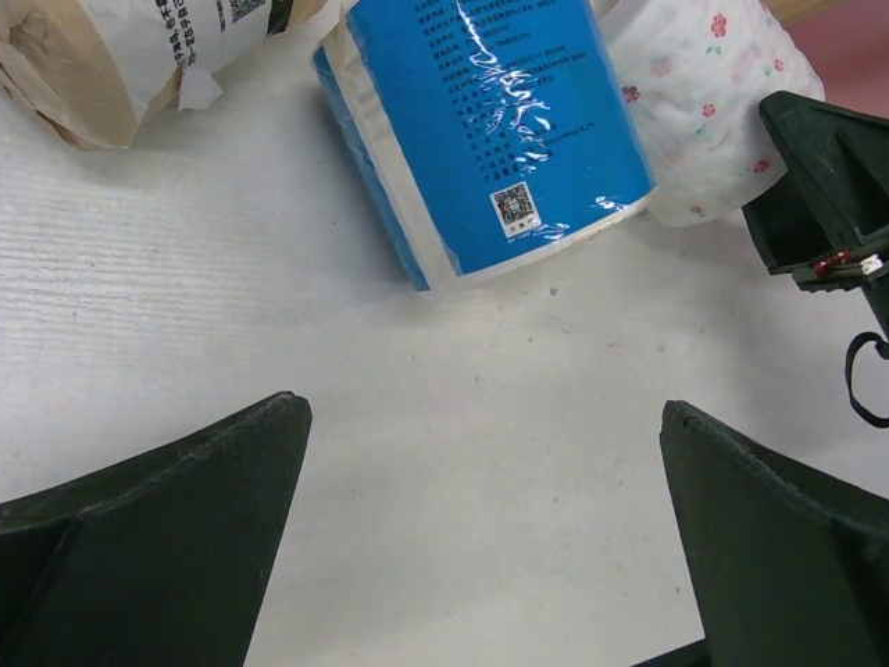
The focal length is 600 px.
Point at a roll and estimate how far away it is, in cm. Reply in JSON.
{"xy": [470, 84], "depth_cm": 19.4}
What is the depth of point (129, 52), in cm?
15.8
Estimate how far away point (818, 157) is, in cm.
26.8
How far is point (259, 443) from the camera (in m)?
0.121
